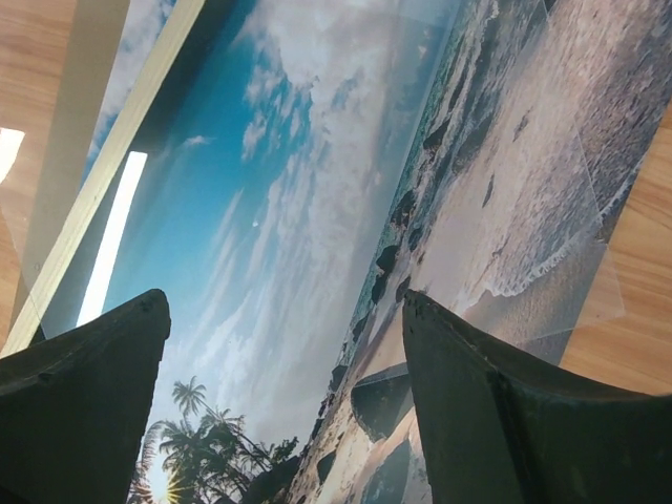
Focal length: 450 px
How far back from the lens is the tan strip at [176, 21] in mm? Answer in JSON.
=> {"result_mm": 267}
is the tan strip at [176, 21] left of the jaws
Answer in JSON.
=> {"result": true}
